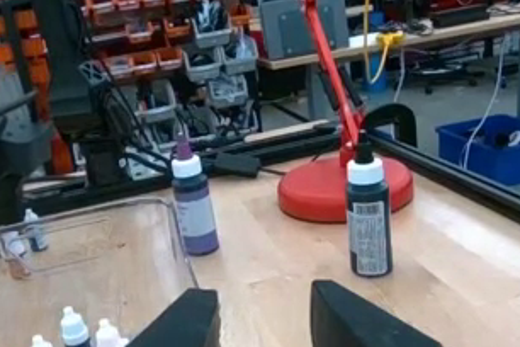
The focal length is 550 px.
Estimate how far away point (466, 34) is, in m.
2.17
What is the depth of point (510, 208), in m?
0.53
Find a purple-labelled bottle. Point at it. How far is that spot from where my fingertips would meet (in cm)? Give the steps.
Where the fingertips would meet: at (266, 299), depth ≈ 10.9 cm
Purple-labelled bottle: at (192, 184), depth ≈ 52.9 cm
Forward = object depth − fingertip depth = 52.9 − 10.9 = 42.0 cm
Right of the fingertips ≈ -3.0 cm
Down from the fingertips ≈ -3.9 cm
Distance = √(forward² + right² + down²) = √(42.0² + (-3.0)² + (-3.9)²) = 42.3 cm
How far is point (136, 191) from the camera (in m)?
0.75
